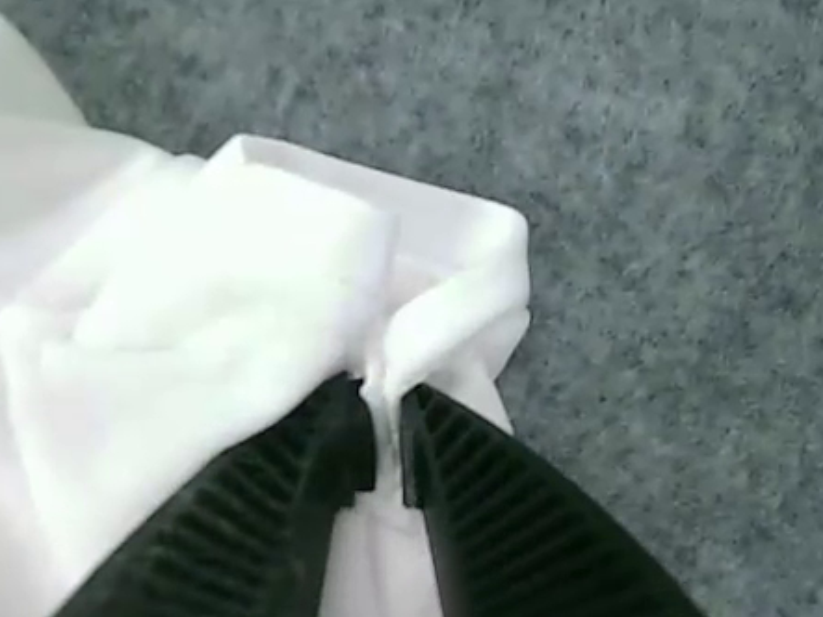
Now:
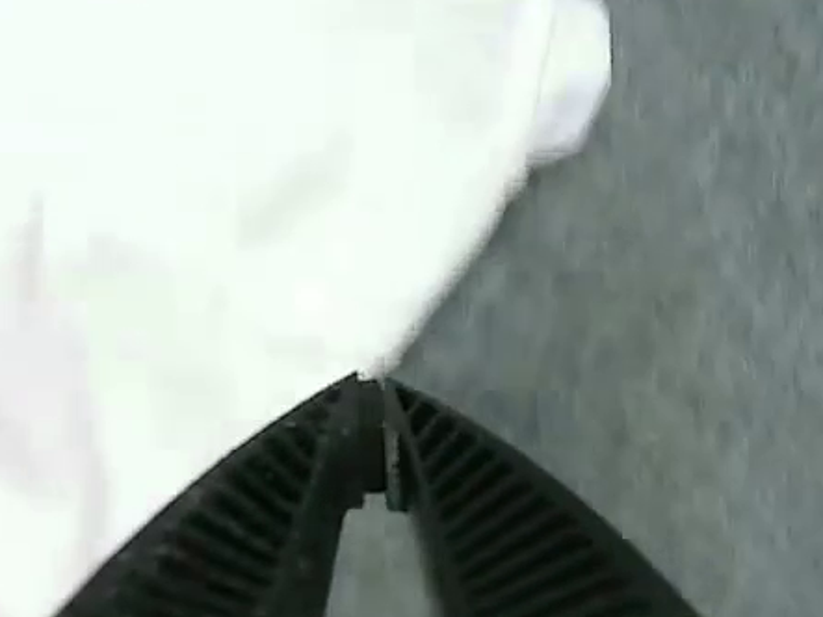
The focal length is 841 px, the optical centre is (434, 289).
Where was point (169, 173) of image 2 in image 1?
out of view
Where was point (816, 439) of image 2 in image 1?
out of view
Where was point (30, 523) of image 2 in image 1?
out of view
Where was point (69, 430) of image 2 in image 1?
out of view
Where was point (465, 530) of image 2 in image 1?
on the gripper
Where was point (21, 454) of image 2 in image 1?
out of view
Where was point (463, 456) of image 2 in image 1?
on the gripper
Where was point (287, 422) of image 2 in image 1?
on the gripper
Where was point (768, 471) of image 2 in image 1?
out of view
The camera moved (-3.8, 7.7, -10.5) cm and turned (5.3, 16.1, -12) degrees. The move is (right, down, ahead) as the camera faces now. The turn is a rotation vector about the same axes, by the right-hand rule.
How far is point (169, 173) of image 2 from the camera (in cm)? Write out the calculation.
In image 1: out of view, so can't triangulate
Depth by eye ≈ 21.1 cm
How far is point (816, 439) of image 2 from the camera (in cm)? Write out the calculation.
In image 1: out of view, so can't triangulate
Depth by eye ≈ 32.7 cm
